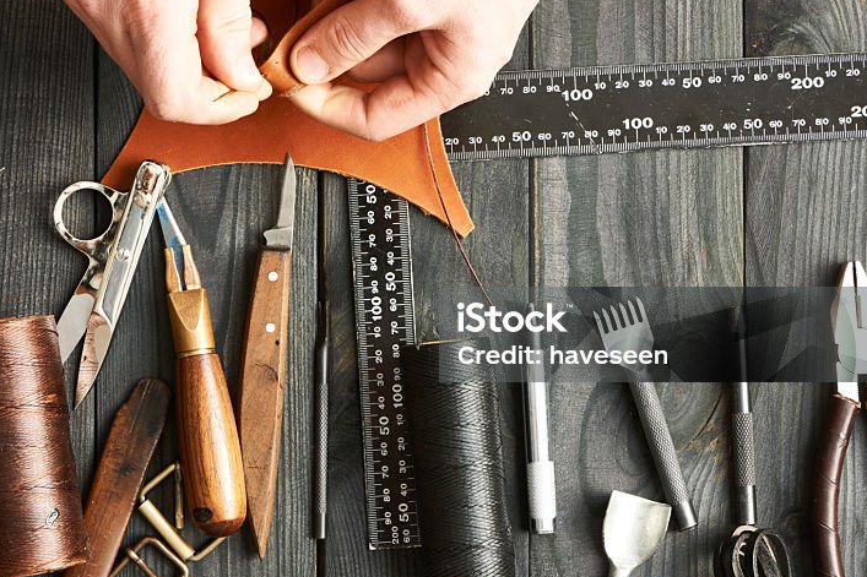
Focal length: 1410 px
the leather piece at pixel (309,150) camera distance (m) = 0.621
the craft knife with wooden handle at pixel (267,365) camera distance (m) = 0.614
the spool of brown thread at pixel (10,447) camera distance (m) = 0.573
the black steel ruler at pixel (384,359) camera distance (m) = 0.616
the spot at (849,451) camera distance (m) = 0.617
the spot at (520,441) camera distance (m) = 0.618
